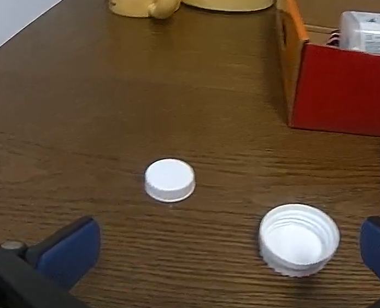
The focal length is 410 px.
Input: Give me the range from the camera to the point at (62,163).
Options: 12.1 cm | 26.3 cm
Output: 26.3 cm
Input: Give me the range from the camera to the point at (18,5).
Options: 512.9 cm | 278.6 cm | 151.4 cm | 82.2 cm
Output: 82.2 cm
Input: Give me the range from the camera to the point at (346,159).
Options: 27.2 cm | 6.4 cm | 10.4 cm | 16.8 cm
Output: 27.2 cm
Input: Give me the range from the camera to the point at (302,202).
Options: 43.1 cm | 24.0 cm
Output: 24.0 cm
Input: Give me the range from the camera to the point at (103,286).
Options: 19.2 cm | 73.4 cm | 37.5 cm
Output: 19.2 cm
